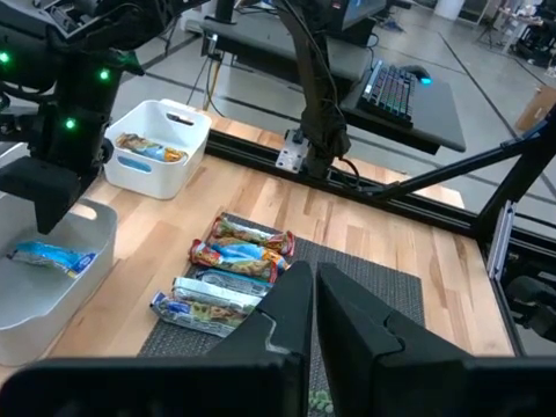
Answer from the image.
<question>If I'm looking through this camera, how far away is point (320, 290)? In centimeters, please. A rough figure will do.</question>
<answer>9 centimeters</answer>
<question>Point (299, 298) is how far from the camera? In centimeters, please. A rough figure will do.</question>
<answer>8 centimeters</answer>
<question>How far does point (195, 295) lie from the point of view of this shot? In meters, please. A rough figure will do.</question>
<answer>0.47 meters</answer>
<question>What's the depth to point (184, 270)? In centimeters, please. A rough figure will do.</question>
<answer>53 centimeters</answer>
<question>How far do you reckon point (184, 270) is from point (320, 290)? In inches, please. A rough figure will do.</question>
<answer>19 inches</answer>
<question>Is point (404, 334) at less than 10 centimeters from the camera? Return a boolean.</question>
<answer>true</answer>
